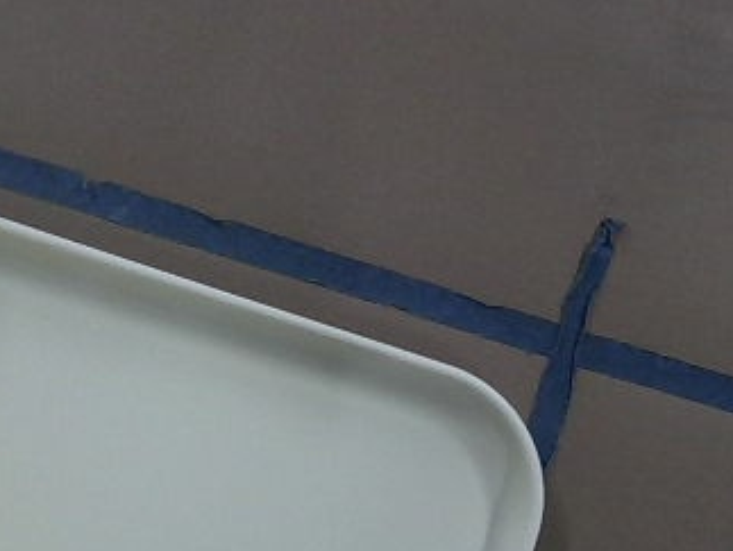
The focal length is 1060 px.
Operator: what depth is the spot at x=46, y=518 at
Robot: The spot at x=46, y=518 sits about 271 millimeters away.
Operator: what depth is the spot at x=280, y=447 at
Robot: The spot at x=280, y=447 sits about 276 millimeters away.
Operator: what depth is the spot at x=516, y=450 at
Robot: The spot at x=516, y=450 sits about 271 millimeters away.
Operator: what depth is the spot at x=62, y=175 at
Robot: The spot at x=62, y=175 sits about 287 millimeters away.
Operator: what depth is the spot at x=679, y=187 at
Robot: The spot at x=679, y=187 sits about 295 millimeters away.
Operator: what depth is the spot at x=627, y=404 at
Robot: The spot at x=627, y=404 sits about 284 millimeters away.
